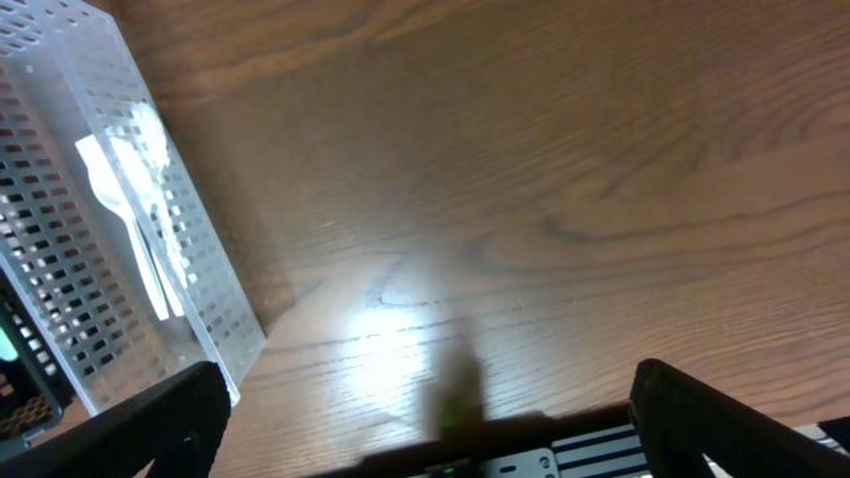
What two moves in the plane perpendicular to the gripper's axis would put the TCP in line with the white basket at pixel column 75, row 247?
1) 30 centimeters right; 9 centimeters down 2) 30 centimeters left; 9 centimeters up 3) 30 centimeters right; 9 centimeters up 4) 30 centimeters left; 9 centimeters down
4
